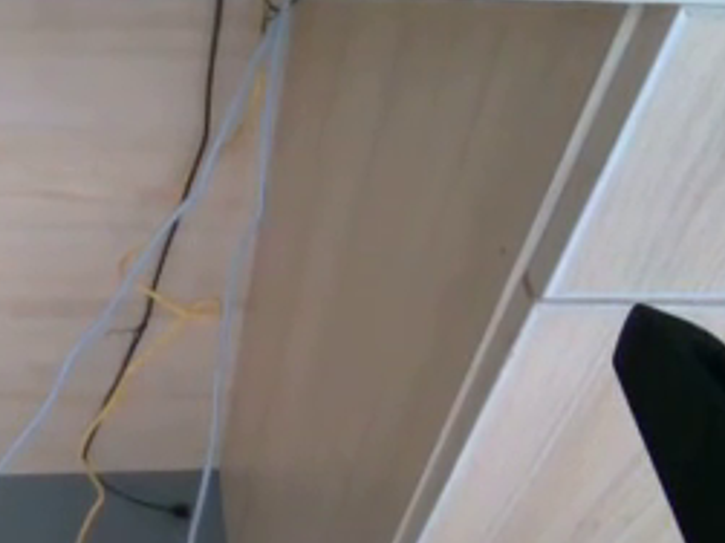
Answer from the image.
A string stretched from the point at 405,527 to the point at 163,232 would measure 51.1 centimeters.
Measured from the camera, the point at 674,157 is 37.4 centimeters away.
The scene depth at the point at 56,108 is 85.9 centimeters.
The actual distance between the point at 541,405 and the point at 610,512 is close to 12.2 centimeters.
In the real scene, the point at 550,10 and the point at 674,157 are separated by 7.7 centimeters, point to point.
From the viewpoint of this photo, the point at 163,232 is 96.4 centimeters away.
Relative to the point at 550,10, the point at 541,405 is further back by 6.2 centimeters.
